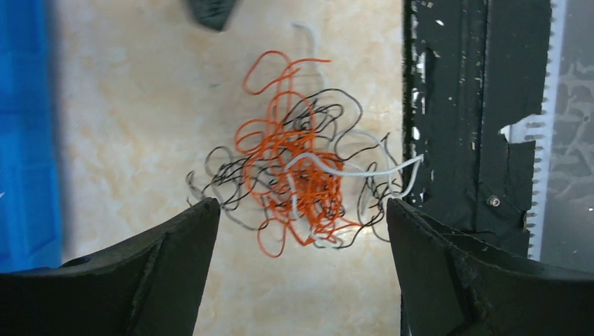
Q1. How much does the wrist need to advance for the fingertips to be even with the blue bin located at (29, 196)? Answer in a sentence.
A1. The approach-axis offset between the TCP and the blue bin located at (29, 196) is 5.2 cm.

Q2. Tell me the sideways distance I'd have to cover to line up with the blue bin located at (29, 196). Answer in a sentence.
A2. To be in line with the blue bin located at (29, 196), the fingertips should slide 21.2 cm left.

